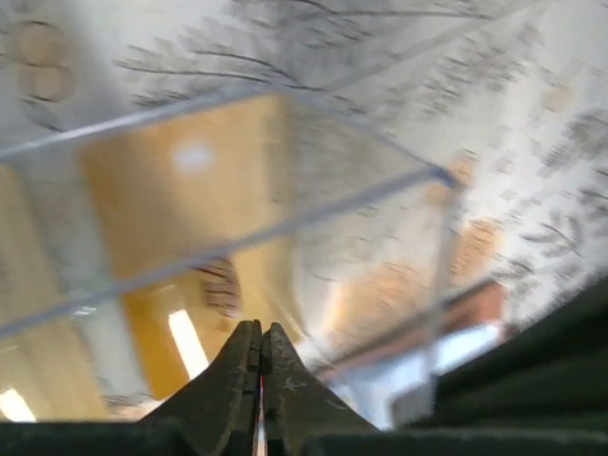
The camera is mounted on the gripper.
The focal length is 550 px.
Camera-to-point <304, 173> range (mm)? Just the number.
161

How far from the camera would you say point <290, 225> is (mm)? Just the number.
167

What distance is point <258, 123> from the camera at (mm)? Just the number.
145

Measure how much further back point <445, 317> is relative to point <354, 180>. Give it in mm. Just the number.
57

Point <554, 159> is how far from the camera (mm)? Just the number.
218

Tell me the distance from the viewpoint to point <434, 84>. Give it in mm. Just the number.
170

